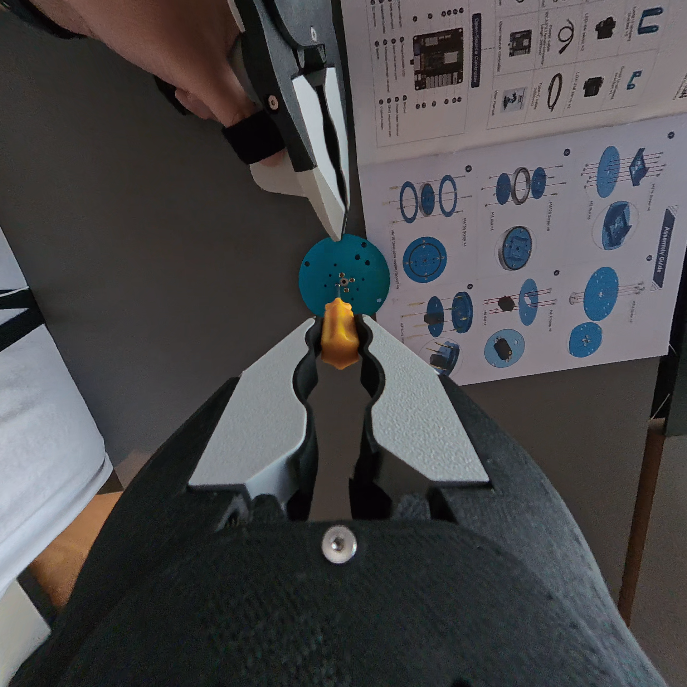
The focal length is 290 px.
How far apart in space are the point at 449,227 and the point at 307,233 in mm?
124

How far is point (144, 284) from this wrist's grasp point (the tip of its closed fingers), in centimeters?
20.8

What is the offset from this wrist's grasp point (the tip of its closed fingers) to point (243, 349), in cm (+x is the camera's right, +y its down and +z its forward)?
(-9.4, 1.9, 12.4)

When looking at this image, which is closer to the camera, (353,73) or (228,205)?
(353,73)

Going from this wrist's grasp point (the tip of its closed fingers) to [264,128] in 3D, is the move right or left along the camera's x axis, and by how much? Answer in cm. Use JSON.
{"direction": "left", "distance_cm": 4.4}

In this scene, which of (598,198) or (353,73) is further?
(598,198)

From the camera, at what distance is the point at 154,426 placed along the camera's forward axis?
0.976 ft

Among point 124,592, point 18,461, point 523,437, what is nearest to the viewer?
point 124,592

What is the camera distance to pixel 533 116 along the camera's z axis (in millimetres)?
222

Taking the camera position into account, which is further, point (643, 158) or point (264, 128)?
point (643, 158)

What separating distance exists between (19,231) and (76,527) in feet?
8.066

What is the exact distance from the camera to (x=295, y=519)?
1.097 feet

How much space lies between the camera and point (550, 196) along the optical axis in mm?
244

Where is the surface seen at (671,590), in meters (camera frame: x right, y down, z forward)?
(0.444, 0.334, 0.390)

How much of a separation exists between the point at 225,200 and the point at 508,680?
0.285 meters

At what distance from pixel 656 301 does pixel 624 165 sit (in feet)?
0.427

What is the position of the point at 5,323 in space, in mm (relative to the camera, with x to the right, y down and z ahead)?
(-276, -16, 235)

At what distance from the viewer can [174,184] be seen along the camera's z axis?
9.22 inches

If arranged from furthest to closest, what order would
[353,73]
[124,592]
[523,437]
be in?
1. [523,437]
2. [353,73]
3. [124,592]

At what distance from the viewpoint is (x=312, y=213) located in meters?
0.244

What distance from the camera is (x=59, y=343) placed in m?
0.269

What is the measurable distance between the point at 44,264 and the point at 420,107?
335mm

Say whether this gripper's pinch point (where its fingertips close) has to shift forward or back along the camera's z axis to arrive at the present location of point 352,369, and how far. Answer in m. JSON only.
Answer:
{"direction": "forward", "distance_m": 0.135}

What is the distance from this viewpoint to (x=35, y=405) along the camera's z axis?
245mm

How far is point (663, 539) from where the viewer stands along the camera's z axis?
14.30 inches

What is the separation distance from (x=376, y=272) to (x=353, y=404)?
0.136m

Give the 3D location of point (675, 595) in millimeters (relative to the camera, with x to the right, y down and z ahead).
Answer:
(453, 344, 393)
